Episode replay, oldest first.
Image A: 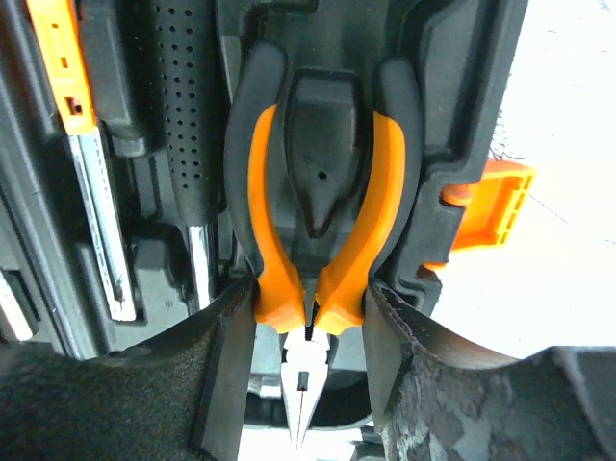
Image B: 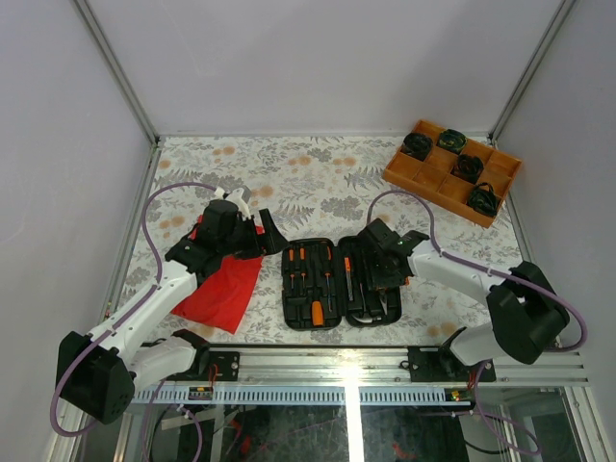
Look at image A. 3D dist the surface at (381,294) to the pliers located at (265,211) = 4.5 centimetres
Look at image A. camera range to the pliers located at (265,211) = 12.1 centimetres
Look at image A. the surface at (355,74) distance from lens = 12.5 centimetres
